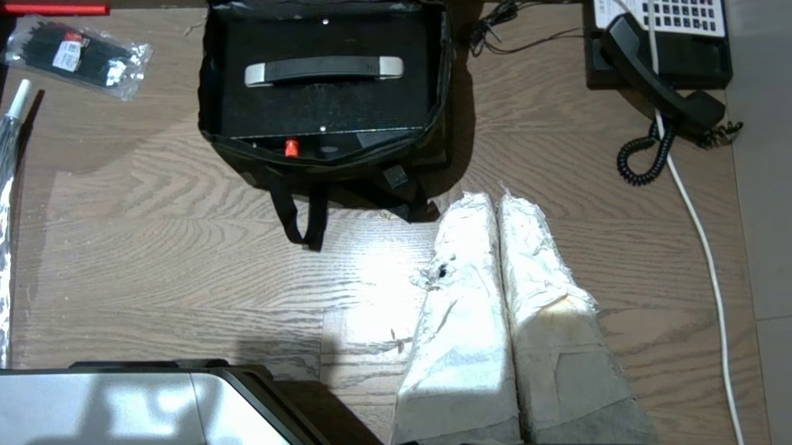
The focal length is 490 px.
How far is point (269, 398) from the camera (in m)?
0.464
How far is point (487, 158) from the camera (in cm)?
75.6
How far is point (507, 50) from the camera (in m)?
0.796
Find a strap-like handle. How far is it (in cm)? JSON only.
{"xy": [322, 68], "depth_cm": 61.2}
